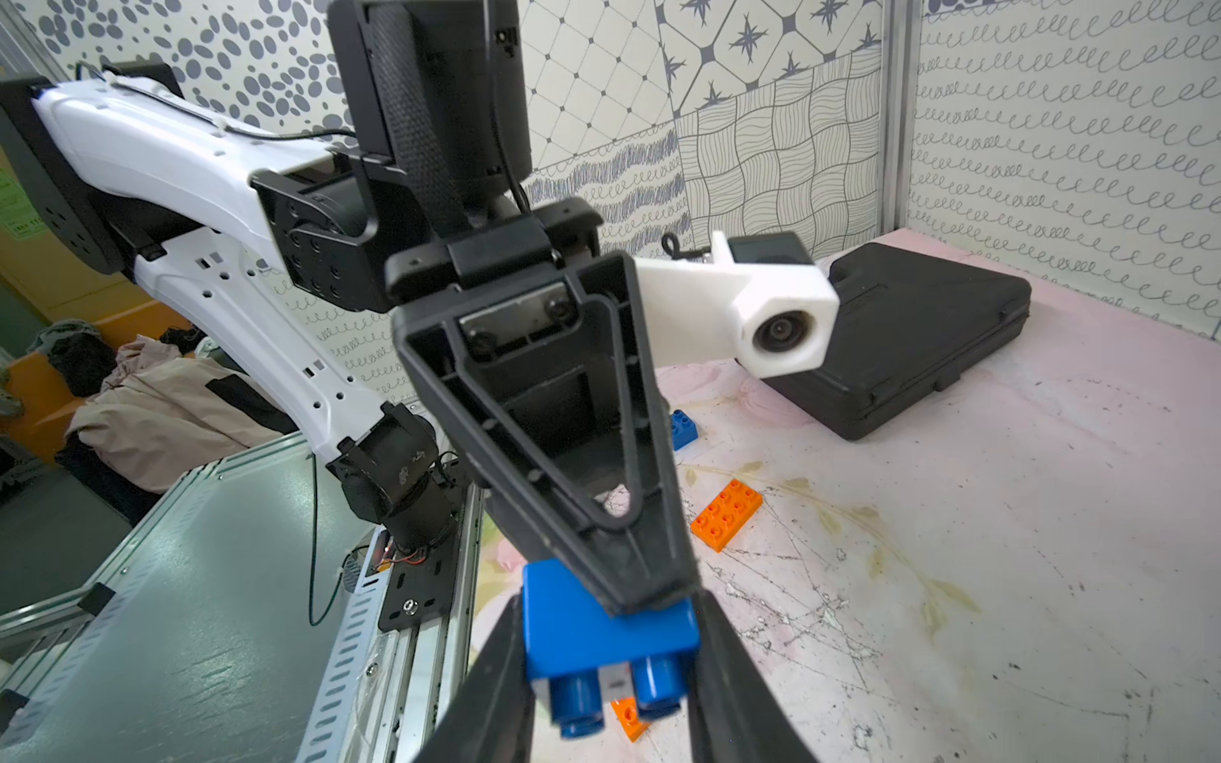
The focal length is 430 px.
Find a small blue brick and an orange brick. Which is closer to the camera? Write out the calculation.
Small blue brick: pixel (689, 435), depth ≈ 47.1 cm
Orange brick: pixel (718, 522), depth ≈ 37.7 cm
Depths: 37.7 < 47.1
Answer: orange brick
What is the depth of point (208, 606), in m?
0.491
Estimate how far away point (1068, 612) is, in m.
0.268
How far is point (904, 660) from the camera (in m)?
0.274
